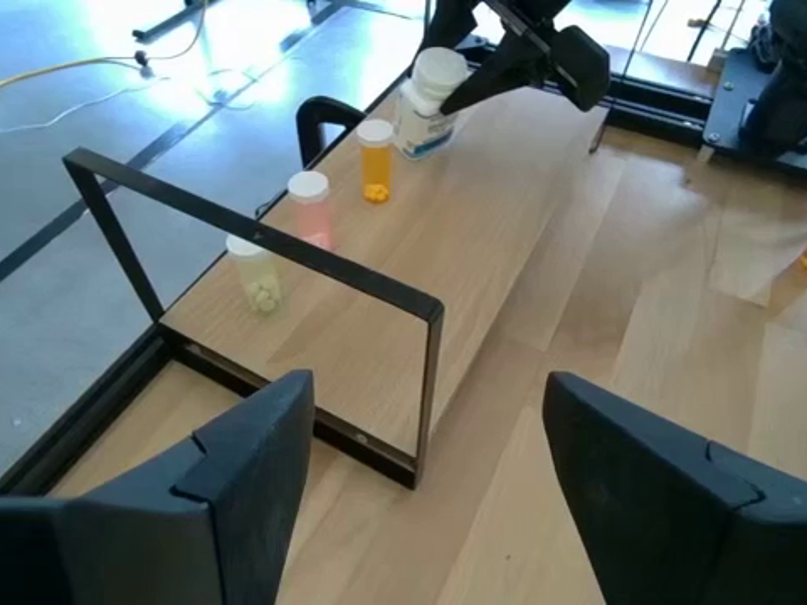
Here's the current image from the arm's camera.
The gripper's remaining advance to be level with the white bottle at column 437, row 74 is 35 centimeters.
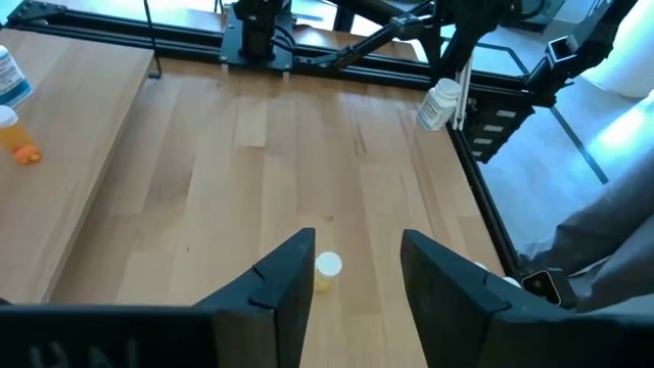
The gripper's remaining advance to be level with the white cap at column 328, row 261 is 20 centimeters.
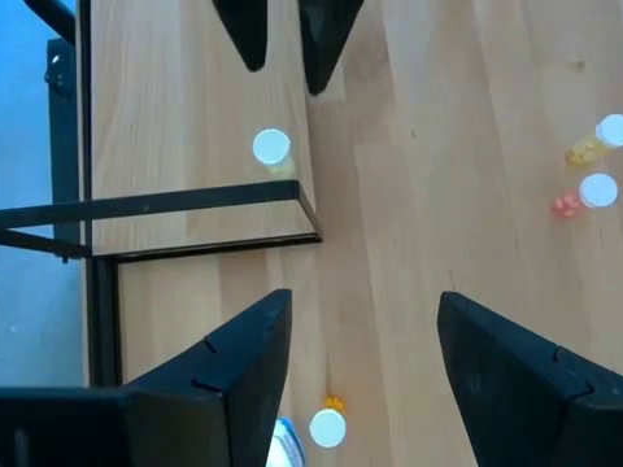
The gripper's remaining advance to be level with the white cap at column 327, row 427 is 16 centimeters.
